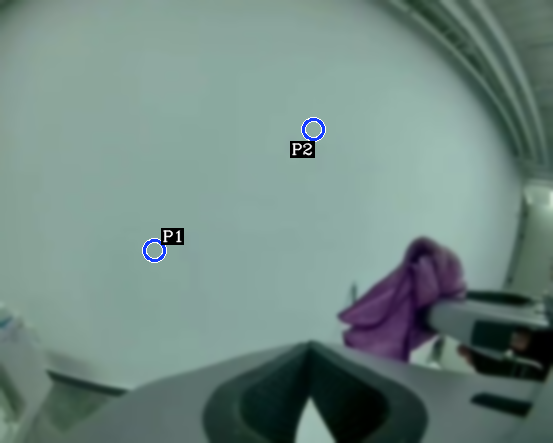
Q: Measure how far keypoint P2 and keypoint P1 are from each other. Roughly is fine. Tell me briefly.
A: Looks like 805 mm.
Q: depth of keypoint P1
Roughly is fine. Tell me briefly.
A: 671 mm from the camera.
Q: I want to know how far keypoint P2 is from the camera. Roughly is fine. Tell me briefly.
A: 753 mm or so.
